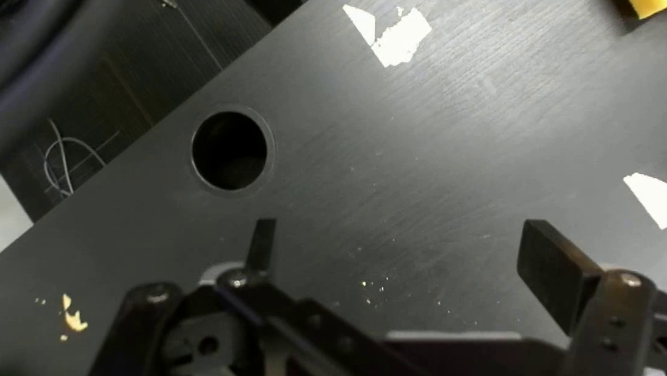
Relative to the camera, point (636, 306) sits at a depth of one hundred two millimetres.
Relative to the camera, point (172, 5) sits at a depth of one thousand two hundred twenty-nine millimetres.
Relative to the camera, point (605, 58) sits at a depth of three hundred sixty-four millimetres.
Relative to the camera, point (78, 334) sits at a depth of four hundred forty-eight millimetres.
